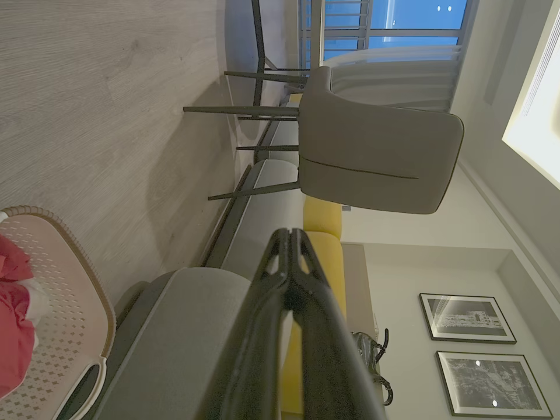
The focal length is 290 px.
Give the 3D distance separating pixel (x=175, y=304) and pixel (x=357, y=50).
Approx. 144.3 inches.
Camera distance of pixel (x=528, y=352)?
Approx. 77.1 inches.
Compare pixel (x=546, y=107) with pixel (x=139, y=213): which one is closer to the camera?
Pixel (x=139, y=213).
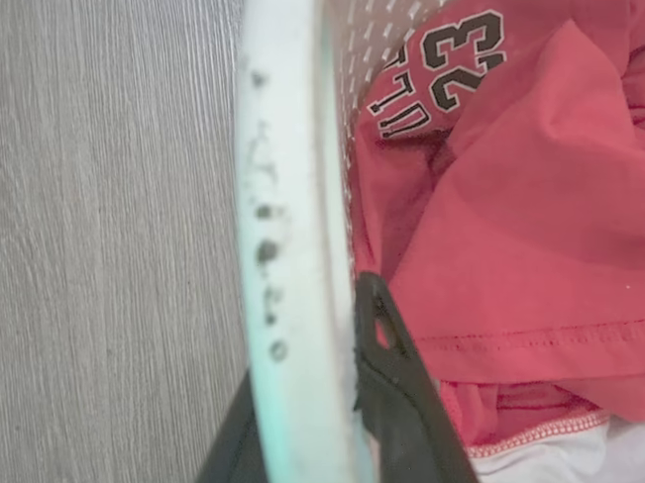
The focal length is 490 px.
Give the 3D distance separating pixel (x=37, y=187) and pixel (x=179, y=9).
Approx. 7.1 inches.
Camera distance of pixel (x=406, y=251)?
Approx. 6.1 inches.
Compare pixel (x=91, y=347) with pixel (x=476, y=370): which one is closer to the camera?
Pixel (x=476, y=370).
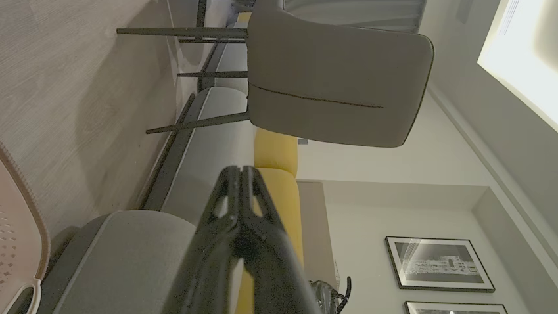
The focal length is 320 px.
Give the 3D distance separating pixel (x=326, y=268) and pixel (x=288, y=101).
Approx. 62.7 inches.
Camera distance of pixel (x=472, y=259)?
Approx. 98.4 inches.
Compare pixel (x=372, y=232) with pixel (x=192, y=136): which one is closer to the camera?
Pixel (x=192, y=136).
